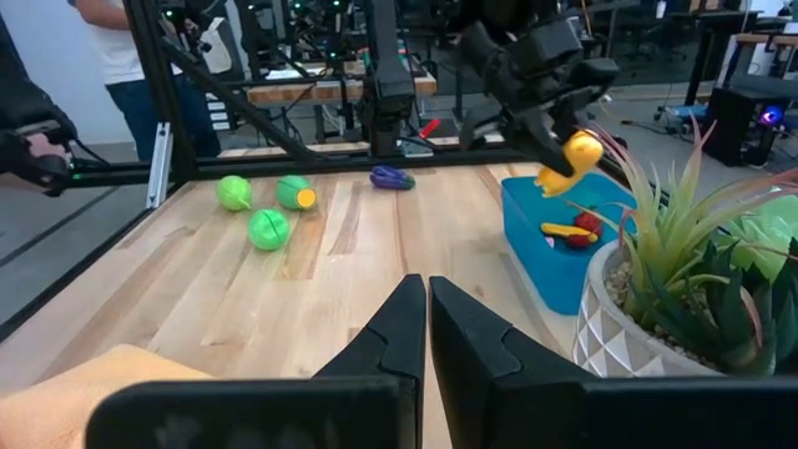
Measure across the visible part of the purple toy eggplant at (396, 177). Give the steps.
Physical size ≈ 7.0 cm
Edge pixels: (369, 177), (412, 177)
Size in pixels = 412 - 369 = 43 px
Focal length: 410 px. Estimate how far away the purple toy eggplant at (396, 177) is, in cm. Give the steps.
Distance = focal length · physical size / size in pixels = 410 · 7.0 / 43 = 66.7 cm
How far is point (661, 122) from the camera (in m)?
3.567
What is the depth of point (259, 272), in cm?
45.7
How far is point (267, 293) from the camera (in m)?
0.420
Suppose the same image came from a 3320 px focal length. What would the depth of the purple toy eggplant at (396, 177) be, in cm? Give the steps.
Distance = focal length · physical size / size in pixels = 3320 · 7.0 / 43 = 540.5 cm
